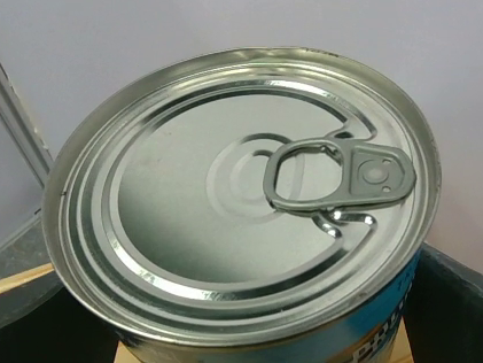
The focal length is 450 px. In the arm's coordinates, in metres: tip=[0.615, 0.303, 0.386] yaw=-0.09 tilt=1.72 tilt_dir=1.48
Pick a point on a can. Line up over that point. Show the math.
Can: pixel (240, 206)
Spot straight below the gripper: (261, 247)
Offset right in the picture ≈ 0.000 m
Offset up in the picture ≈ -0.033 m (as if seen from straight overhead; perspective puts the point's pixel above the landing spot)
Picture right, in the arm's axes = (cos(yaw), sin(yaw)) = (cos(-0.09), sin(-0.09)) = (0.996, -0.090)
Picture up, in the arm's axes = (-sin(yaw), cos(yaw)) = (0.090, 0.996)
Move = offset right · picture right + offset up · picture up = 0.000 · (0.996, -0.090) + (-0.033) · (0.090, 0.996) = (-0.003, -0.033) m
Target = tip + move = (0.615, 0.303) + (-0.003, -0.033) = (0.612, 0.270) m
Length of the move = √((-0.003)² + (-0.033)²) = 0.033 m
Lined up before the move (within 0.02 m)? 0.033 ≥ 0.02, so no
